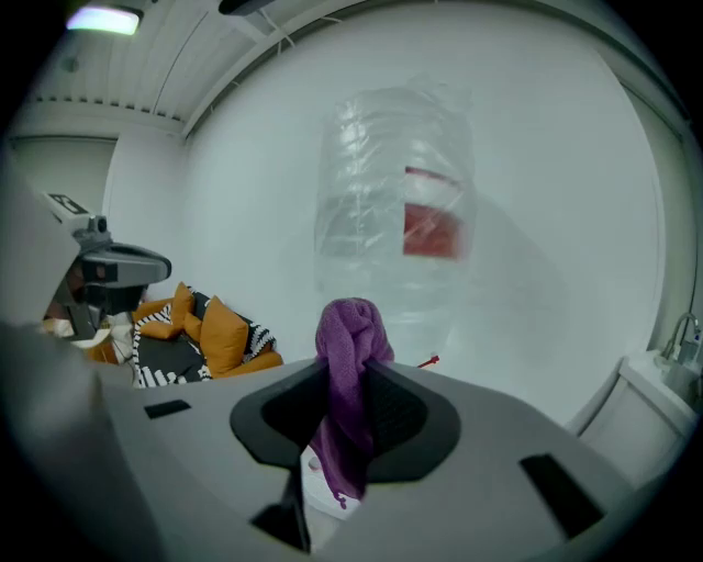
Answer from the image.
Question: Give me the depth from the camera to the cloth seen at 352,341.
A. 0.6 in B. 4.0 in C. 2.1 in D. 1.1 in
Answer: B

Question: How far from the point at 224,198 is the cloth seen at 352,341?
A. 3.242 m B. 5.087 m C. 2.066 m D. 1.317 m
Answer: D

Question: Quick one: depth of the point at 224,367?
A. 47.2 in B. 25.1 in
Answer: B

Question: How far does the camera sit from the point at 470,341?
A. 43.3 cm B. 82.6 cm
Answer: A

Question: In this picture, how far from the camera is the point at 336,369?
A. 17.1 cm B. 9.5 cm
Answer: B

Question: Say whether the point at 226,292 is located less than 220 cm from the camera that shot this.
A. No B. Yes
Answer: B

